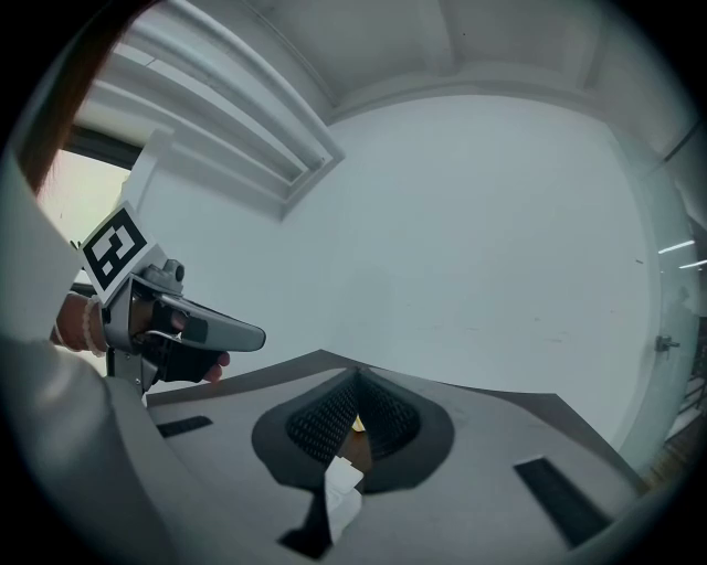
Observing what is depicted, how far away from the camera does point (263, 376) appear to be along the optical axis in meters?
0.56

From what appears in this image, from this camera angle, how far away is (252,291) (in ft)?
3.70

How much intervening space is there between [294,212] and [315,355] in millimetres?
1082

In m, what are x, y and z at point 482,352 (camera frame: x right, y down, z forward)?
(0.561, 0.302, 0.613)

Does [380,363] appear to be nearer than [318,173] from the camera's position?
Yes

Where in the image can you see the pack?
(341, 497)

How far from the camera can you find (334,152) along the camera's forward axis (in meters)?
1.04

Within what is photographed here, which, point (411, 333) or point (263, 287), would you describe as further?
point (263, 287)

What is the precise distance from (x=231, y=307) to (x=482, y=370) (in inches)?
58.21

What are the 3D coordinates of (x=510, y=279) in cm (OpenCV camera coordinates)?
(69.8, -2.4, 59.7)

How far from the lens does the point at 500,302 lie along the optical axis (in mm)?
607

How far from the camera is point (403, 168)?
34.51 inches

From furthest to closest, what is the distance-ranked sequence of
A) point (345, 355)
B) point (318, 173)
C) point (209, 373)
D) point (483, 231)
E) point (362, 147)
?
point (318, 173), point (362, 147), point (345, 355), point (483, 231), point (209, 373)

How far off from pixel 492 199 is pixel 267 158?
159.1 cm

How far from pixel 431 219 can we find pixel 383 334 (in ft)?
2.10

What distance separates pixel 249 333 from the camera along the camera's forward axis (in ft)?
0.45

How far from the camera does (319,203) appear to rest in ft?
3.71

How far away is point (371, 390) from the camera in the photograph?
91 millimetres
